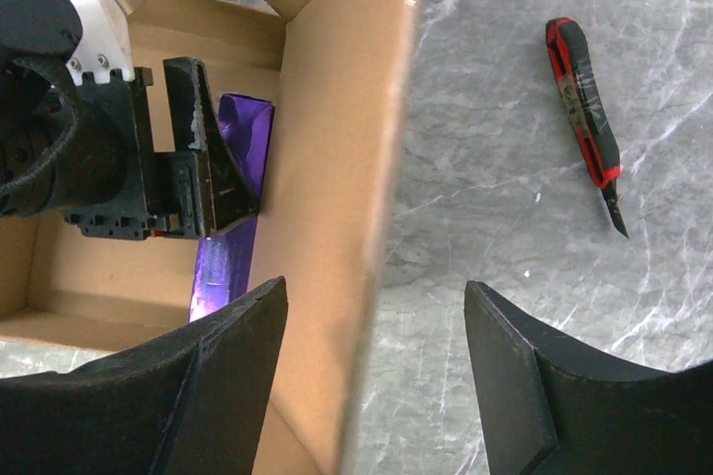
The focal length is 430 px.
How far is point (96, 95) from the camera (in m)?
0.22
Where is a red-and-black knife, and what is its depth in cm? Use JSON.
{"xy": [587, 119], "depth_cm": 34.7}
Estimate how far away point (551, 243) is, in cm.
37.4
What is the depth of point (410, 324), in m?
0.37
